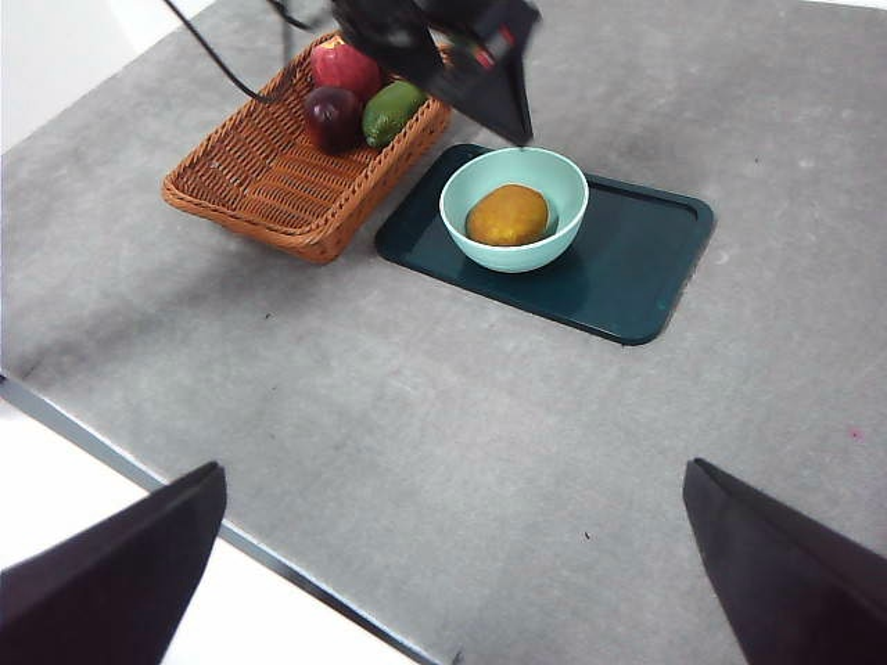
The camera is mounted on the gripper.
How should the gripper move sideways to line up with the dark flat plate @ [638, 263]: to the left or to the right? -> right
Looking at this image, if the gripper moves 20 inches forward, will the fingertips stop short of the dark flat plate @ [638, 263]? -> No.
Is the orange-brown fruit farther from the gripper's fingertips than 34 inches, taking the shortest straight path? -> No.
